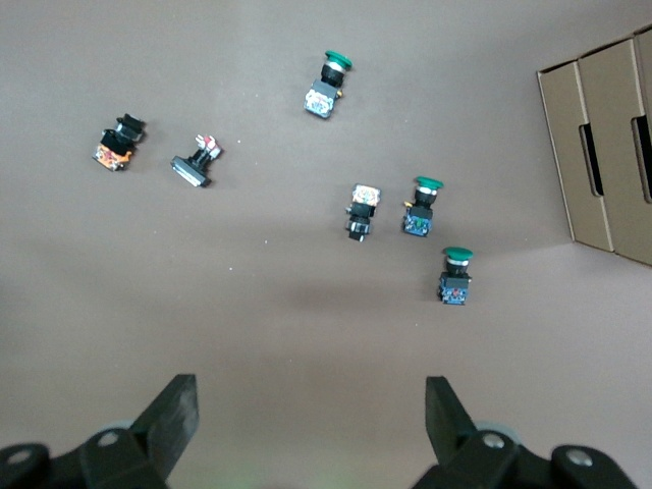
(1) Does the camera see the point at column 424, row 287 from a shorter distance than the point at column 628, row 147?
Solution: Nope.
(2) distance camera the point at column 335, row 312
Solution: 59.2 cm.
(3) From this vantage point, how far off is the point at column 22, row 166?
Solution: 55.6 cm.
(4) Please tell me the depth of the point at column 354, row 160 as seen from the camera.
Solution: 54.4 cm.
